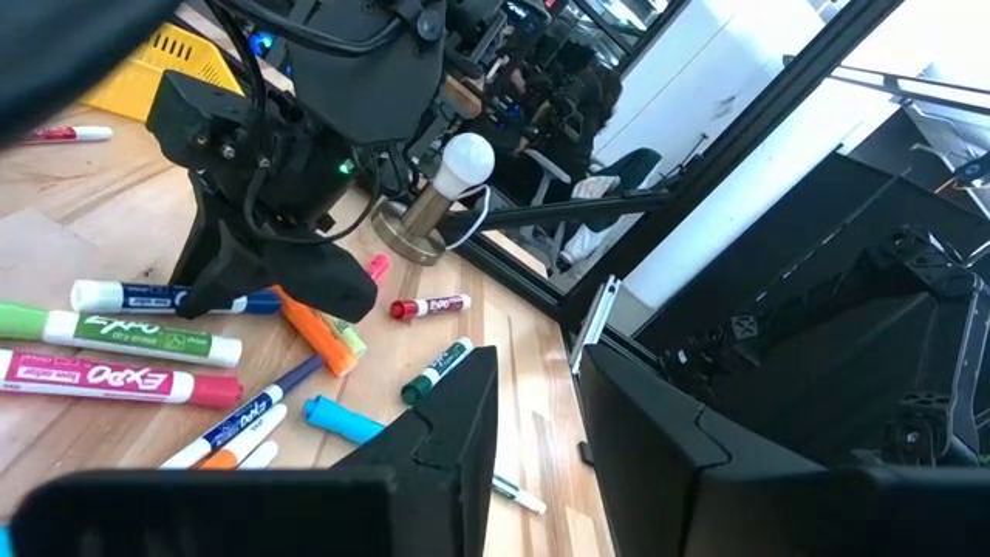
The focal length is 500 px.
**From the tips of the fingers, how far forward along the approach axis is the blue-and-white marker seen at 101,296?**
15.6 centimeters

**What left-right and up-down translation of the end effector aligns it with the pink marker seen at 42,373, leaving depth alone?**
left 22.2 centimeters, then down 6.3 centimeters

**State the lateral offset of the blue-and-white marker seen at 101,296 with respect to the gripper tips.**
left 22.9 centimeters

